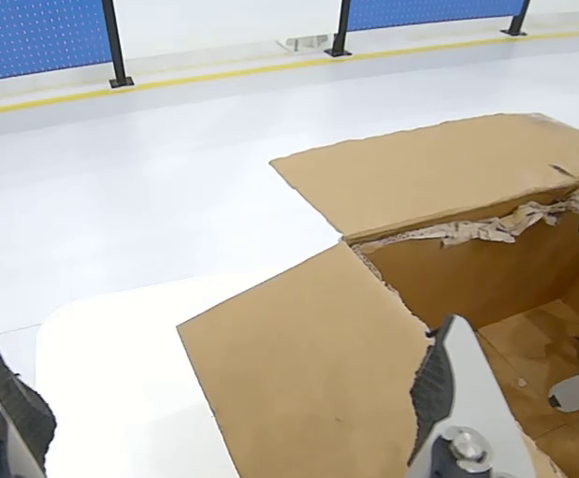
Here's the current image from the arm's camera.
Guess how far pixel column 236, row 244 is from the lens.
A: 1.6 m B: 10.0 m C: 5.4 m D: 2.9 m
A

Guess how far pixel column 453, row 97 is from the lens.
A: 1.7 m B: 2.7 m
B

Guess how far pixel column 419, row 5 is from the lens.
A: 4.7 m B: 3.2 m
B

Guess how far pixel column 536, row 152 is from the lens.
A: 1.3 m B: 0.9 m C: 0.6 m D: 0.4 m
D

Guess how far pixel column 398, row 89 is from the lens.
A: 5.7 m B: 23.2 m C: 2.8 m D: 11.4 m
C

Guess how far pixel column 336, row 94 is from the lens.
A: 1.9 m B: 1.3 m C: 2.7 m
C

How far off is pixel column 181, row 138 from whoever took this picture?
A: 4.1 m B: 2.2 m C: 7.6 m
B

